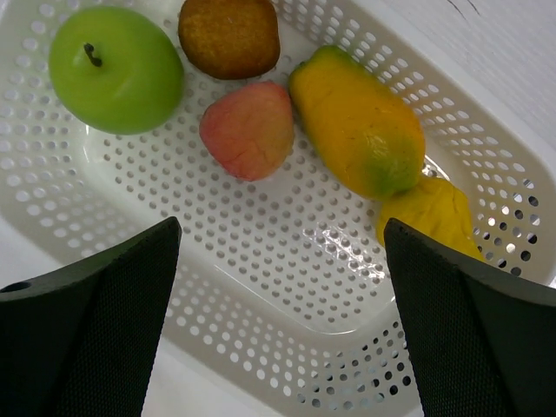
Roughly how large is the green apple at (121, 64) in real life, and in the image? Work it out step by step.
Physical size ~ 7.5 cm
Endpoints: (73, 113), (158, 28)
Size in the image = sqrt((158 - 73)**2 + (113 - 28)**2) = 120 px
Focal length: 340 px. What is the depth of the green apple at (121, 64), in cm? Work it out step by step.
Distance from the camera = focal length * physical size / size in the image = 340 * 7.5 / 120 = 21.2 cm
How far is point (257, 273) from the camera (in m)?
0.294
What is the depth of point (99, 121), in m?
0.211
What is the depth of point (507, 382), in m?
0.069
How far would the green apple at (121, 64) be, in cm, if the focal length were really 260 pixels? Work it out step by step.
Distance from the camera = focal length * physical size / size in the image = 260 * 7.5 / 120 = 16.2 cm
